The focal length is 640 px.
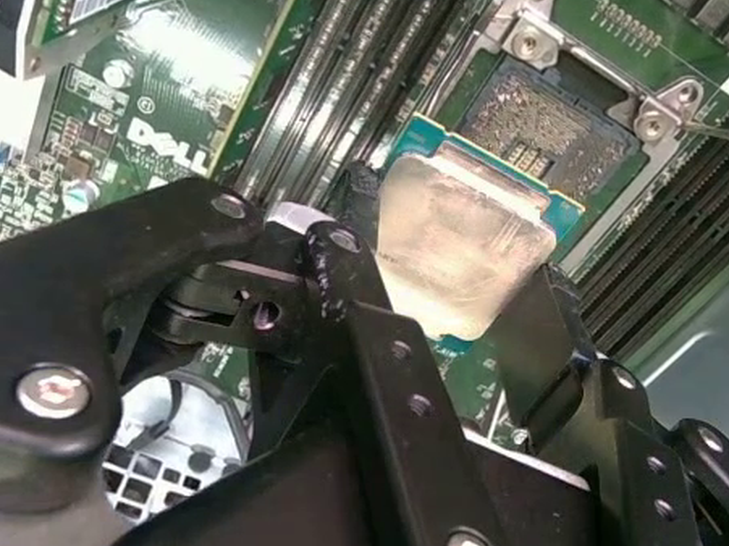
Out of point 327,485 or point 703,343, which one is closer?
point 327,485

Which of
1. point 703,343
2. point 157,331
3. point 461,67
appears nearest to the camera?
point 157,331

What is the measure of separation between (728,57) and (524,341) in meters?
0.111

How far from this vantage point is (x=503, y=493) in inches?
3.18

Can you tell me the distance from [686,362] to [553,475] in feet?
0.545

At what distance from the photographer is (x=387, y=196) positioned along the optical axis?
5.52 inches

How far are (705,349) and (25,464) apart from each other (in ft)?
0.732

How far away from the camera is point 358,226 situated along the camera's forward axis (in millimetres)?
125

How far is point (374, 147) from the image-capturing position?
201mm

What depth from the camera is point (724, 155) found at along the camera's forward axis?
19.3 centimetres

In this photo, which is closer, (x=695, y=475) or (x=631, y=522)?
(x=631, y=522)

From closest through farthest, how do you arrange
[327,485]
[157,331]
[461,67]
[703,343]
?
[327,485]
[157,331]
[461,67]
[703,343]

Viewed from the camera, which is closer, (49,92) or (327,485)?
(327,485)

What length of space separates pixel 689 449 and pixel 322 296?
0.223 feet

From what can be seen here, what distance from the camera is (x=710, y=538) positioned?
99 mm

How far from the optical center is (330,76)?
7.45 inches

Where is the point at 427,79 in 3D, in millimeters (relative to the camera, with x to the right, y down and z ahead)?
(19, -57, 188)

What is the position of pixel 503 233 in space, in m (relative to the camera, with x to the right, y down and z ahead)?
(0.031, -0.009, 0.143)

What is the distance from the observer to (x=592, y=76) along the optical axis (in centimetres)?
18.3

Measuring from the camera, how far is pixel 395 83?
7.45 inches

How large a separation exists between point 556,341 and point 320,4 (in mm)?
109

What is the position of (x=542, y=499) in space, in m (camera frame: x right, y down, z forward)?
(0.024, 0.030, 0.083)

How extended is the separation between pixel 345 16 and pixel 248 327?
10.9 cm
